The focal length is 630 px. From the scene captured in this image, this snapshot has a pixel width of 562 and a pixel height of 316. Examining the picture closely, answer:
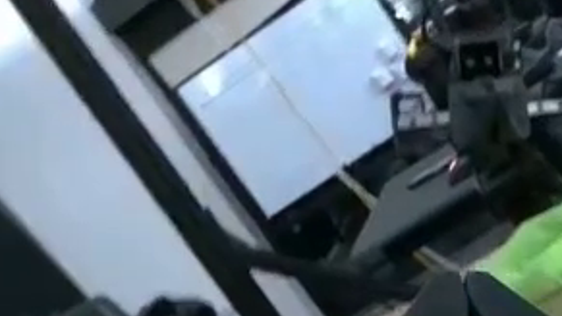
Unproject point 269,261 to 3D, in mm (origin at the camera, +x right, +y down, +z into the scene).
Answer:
(-12, 130, 802)

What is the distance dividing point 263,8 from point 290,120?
65.2 centimetres

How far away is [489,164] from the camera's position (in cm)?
69.4

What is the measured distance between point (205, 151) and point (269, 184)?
0.43m

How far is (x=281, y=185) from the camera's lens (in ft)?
12.57

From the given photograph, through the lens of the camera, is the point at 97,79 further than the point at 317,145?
No

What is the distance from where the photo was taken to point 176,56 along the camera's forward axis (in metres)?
3.91

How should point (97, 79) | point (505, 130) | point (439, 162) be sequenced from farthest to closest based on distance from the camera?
point (439, 162)
point (97, 79)
point (505, 130)

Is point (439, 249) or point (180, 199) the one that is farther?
point (439, 249)

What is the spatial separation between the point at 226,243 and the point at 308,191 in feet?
9.94

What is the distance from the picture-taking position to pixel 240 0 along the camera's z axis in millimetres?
3762

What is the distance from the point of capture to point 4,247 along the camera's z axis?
302.8 cm

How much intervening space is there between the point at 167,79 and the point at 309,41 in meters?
0.90

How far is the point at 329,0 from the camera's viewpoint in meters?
3.61

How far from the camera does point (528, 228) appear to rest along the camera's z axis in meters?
0.54

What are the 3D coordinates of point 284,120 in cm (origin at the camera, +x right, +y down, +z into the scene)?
(3.8, -21.8, 376.6)

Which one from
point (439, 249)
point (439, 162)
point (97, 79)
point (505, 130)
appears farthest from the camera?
point (439, 162)

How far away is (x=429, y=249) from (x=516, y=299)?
3.626 ft

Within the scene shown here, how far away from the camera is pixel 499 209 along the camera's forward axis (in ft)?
2.33

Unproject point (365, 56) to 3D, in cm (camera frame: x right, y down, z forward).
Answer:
(49.2, -57.7, 359.2)

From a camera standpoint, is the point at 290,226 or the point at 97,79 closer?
the point at 97,79

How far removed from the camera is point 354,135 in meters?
3.67

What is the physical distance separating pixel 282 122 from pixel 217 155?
452 mm
